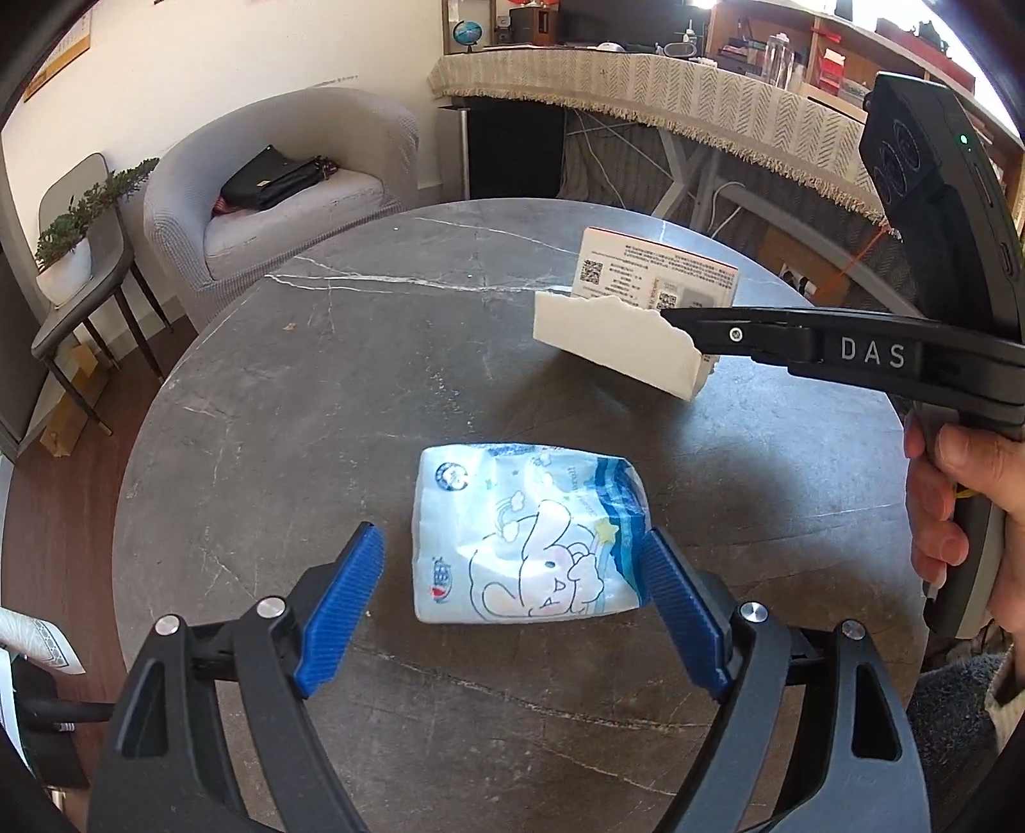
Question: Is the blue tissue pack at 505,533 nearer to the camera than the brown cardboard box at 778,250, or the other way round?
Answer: The blue tissue pack

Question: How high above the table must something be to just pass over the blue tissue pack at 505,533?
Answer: 0.028 meters

